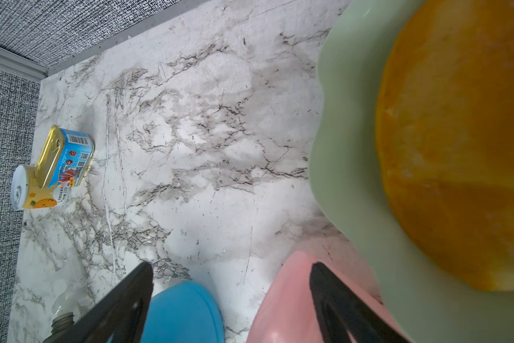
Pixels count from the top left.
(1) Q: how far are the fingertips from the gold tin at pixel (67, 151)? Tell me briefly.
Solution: My estimate: 34.7cm.
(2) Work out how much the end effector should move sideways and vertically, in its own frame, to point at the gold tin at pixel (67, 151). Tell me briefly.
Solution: Move the gripper 26.8cm to the left and 2.9cm down.
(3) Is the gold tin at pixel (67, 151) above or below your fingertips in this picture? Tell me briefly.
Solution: In the picture, the gold tin at pixel (67, 151) is above the fingertips.
